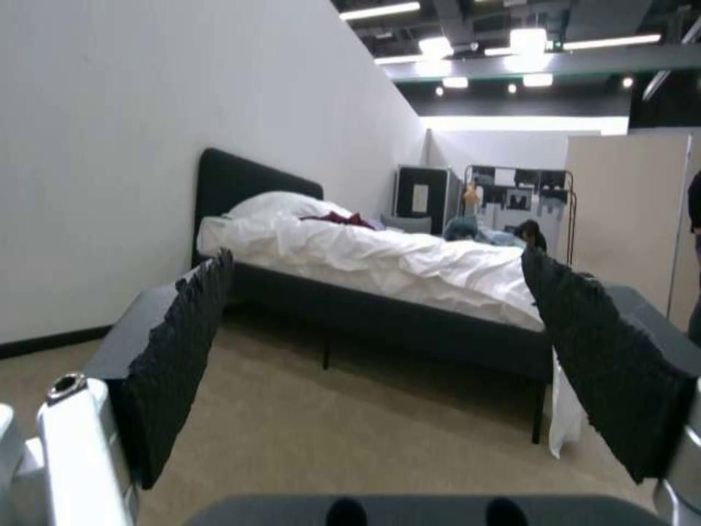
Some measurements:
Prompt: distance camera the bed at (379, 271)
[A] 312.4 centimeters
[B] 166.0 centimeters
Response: [B] 166.0 centimeters

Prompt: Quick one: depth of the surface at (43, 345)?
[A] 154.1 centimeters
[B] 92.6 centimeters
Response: [A] 154.1 centimeters

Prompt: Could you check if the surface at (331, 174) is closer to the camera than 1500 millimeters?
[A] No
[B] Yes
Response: [A] No

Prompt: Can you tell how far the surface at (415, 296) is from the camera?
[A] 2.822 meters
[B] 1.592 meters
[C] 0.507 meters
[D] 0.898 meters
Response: [B] 1.592 meters

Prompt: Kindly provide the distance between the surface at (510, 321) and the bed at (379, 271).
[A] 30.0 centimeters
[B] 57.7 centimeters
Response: [B] 57.7 centimeters

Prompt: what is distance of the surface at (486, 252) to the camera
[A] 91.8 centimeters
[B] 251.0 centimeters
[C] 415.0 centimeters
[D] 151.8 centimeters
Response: [D] 151.8 centimeters

